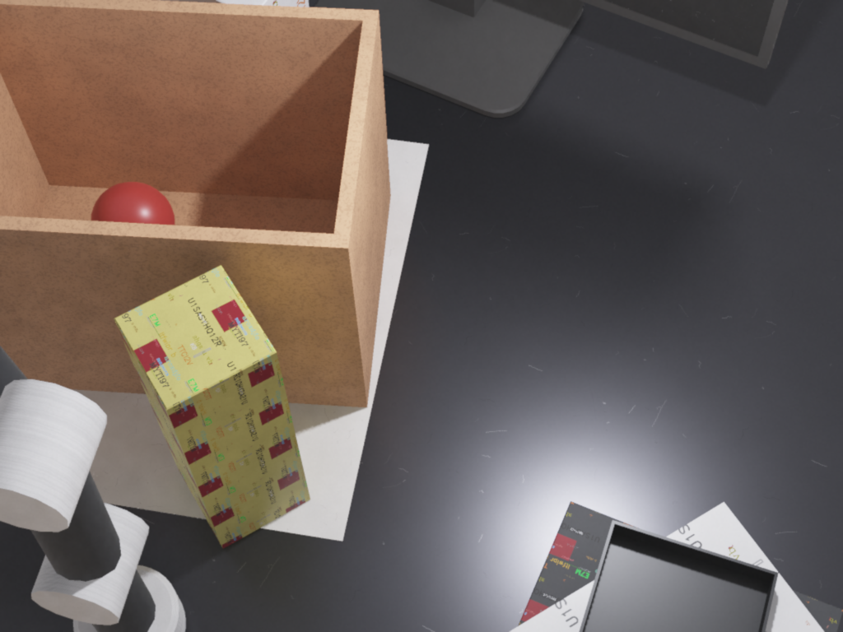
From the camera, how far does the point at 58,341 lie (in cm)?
96.5

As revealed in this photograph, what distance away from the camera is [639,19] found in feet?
3.58

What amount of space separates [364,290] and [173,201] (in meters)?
0.26

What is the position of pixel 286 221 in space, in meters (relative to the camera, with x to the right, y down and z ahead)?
(-0.112, -0.078, 1.104)

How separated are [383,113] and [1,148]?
0.962 ft

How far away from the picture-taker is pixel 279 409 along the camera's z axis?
33.25 inches

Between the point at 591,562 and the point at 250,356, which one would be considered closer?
the point at 250,356

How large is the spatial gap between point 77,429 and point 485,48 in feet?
2.10

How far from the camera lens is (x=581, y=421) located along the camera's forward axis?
3.308 ft

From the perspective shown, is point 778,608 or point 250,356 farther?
point 778,608

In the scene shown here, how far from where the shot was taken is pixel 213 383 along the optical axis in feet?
2.55

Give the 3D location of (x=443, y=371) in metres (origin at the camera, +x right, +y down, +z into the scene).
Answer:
(0.017, 0.043, 1.033)

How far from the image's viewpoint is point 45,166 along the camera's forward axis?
3.625ft

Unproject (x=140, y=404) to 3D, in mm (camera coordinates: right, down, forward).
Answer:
(-216, 68, 1023)

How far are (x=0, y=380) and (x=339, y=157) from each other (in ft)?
1.38

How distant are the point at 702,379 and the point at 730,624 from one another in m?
0.22

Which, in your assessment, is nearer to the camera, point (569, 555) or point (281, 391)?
point (281, 391)

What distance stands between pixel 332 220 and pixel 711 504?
38.3 cm

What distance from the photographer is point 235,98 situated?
3.311ft

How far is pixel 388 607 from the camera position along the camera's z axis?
937mm

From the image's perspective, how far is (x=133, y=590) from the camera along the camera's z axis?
2.769 feet
